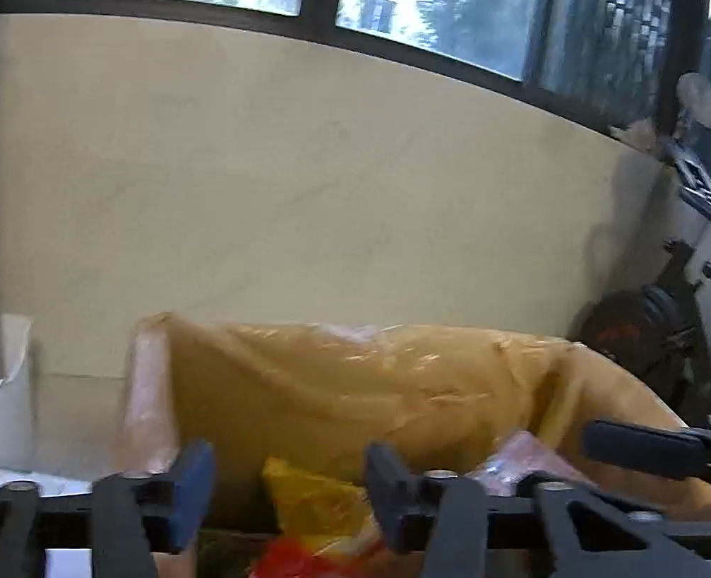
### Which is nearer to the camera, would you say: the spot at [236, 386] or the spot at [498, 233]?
the spot at [236, 386]

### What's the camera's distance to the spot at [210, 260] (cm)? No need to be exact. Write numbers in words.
one hundred thirty-one centimetres

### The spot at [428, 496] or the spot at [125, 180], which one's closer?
the spot at [428, 496]

